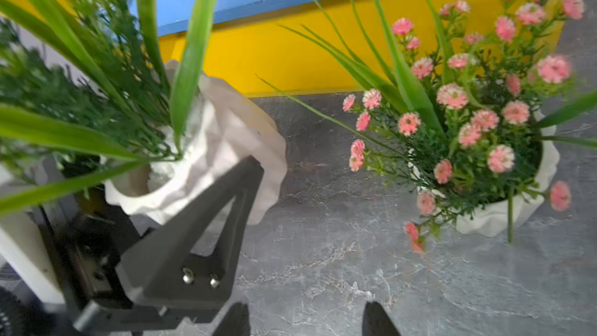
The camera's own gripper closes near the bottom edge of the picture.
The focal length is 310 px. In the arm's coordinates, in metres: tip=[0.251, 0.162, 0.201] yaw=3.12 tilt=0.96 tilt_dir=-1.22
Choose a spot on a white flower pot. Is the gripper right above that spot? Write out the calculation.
White flower pot: at (494, 214)
Going straight down, the gripper lands at: (412, 303)
Error right in the image ≈ 0.065 m
Error up in the image ≈ 0.048 m
Image right, in the arm's axes = (cos(yaw), sin(yaw)) = (cos(3.12), sin(3.12)) = (-1.000, 0.022)
Image up, in the arm's axes = (-sin(yaw), cos(yaw)) = (-0.022, -1.000)
Move = error right × image right + error up × image up = 0.065 × (-1.000, 0.022) + 0.048 × (-0.022, -1.000) = (-0.066, -0.047) m
Goal = tip + move = (0.251, 0.162) + (-0.066, -0.047) = (0.185, 0.115) m
Length of the move = √((-0.066)² + (-0.047)²) = 0.081 m
Lined up (within 0.02 m)? 0.081 ≥ 0.02, so no
